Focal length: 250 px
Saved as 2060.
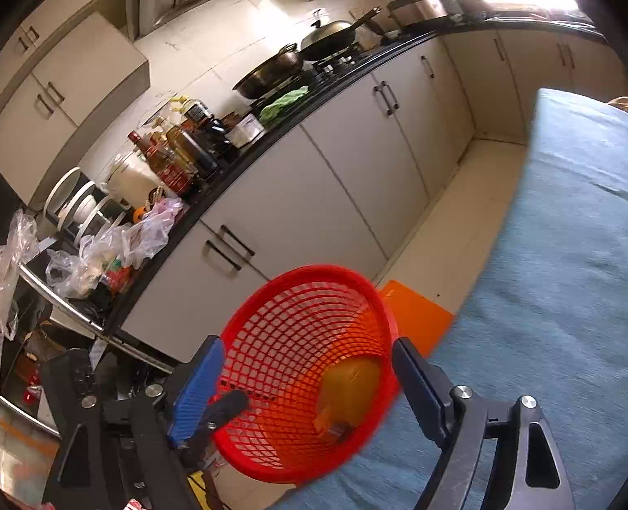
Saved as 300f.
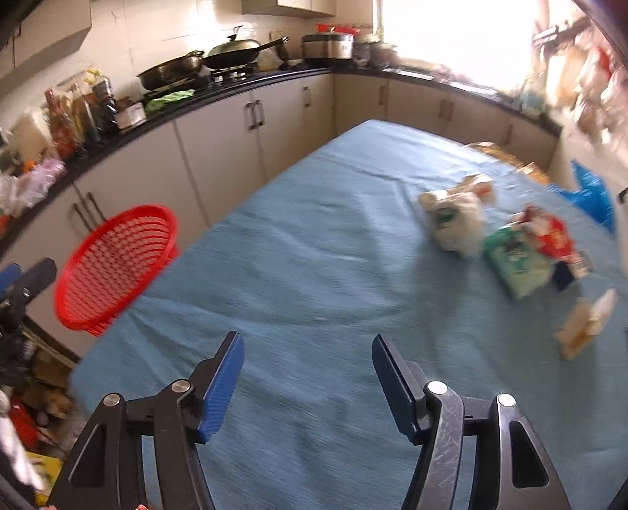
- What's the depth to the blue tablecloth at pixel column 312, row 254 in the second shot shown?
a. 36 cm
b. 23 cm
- b
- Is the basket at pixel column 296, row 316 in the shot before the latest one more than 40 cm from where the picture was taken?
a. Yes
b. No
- b
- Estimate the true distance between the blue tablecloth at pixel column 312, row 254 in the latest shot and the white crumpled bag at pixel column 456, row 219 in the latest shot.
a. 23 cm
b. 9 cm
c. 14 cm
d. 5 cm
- c
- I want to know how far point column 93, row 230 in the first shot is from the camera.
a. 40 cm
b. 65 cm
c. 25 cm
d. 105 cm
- b
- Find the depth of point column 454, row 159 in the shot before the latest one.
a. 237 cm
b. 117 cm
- b
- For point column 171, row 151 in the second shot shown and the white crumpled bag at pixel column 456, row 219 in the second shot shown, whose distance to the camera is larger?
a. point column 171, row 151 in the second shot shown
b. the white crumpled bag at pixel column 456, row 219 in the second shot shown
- a
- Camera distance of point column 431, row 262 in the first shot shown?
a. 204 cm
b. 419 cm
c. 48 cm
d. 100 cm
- d
